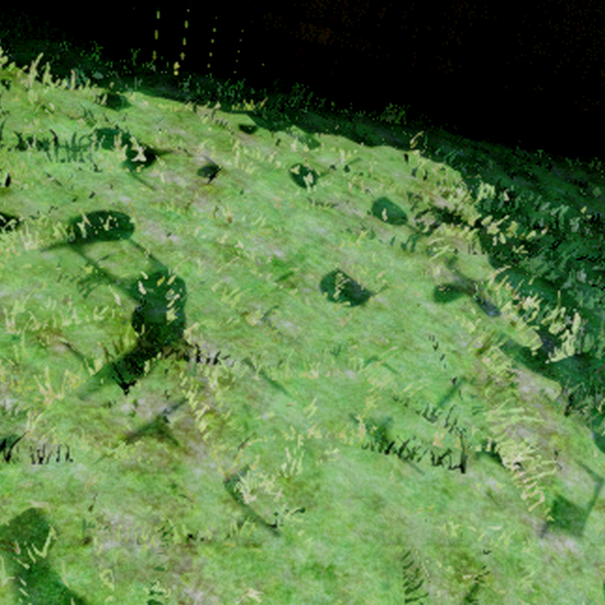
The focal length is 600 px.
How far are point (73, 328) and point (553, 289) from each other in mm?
3094

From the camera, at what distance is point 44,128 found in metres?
3.90

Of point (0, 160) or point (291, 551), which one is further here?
point (0, 160)

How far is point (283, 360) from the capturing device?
9.73ft

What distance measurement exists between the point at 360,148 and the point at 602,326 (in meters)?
2.30

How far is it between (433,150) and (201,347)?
323 centimetres

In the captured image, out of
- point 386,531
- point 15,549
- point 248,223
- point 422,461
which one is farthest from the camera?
point 248,223

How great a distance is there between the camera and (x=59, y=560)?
6.64 feet

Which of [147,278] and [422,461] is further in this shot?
[147,278]

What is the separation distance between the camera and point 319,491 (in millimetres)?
2470

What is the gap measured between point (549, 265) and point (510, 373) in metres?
1.38

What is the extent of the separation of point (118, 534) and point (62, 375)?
78 cm

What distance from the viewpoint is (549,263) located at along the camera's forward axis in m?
4.32

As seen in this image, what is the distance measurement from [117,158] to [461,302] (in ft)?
7.62

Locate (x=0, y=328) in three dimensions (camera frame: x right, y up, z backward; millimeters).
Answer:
(-1299, -121, -2653)

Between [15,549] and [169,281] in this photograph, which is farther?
[169,281]

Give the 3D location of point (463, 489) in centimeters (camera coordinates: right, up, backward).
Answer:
(74, -86, -266)

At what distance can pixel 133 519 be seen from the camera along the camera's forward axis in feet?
7.19

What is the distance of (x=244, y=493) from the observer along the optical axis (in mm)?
2330

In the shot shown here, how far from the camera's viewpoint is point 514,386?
127 inches

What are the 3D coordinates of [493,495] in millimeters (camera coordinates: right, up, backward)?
(884, -893, -2681)

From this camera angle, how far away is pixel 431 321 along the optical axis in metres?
3.50

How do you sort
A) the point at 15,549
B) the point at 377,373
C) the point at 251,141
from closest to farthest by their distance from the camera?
the point at 15,549
the point at 377,373
the point at 251,141
